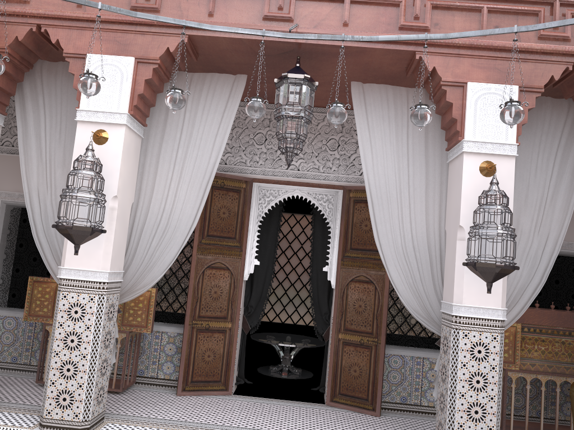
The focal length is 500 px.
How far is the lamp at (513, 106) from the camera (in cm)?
173.9
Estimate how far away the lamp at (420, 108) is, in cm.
185.3
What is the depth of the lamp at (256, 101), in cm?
194.4
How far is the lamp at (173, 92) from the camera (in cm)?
192.8
